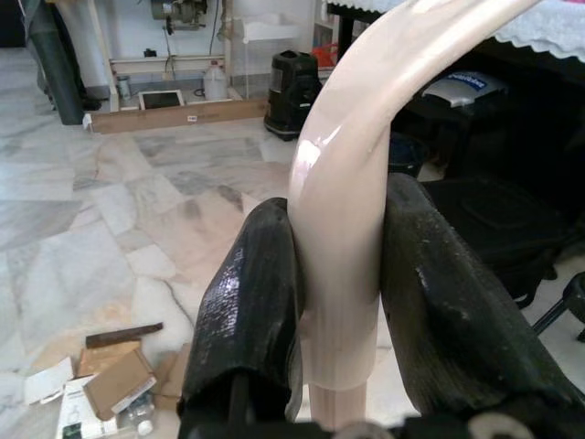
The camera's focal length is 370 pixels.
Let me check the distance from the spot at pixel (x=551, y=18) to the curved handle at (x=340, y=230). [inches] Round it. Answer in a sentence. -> Going straight from the spot at pixel (x=551, y=18) to the curved handle at (x=340, y=230) covers 48 inches.
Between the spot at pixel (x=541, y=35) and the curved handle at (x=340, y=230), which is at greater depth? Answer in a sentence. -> Between the spot at pixel (x=541, y=35) and the curved handle at (x=340, y=230), the one lying at greater depth is the spot at pixel (x=541, y=35).
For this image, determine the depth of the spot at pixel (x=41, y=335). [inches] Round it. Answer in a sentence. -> Along the camera's viewing axis, the spot at pixel (x=41, y=335) is 36 inches out.
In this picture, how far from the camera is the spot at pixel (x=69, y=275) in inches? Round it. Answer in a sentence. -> By my estimate, the spot at pixel (x=69, y=275) is 42 inches from the camera.
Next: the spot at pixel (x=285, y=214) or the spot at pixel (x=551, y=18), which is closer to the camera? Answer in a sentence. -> Looking at the spot at pixel (x=285, y=214) and the spot at pixel (x=551, y=18), what sits nearer the lens is the spot at pixel (x=285, y=214).
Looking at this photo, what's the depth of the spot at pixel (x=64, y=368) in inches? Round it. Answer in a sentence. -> The range from the camera to the spot at pixel (x=64, y=368) is 32 inches.
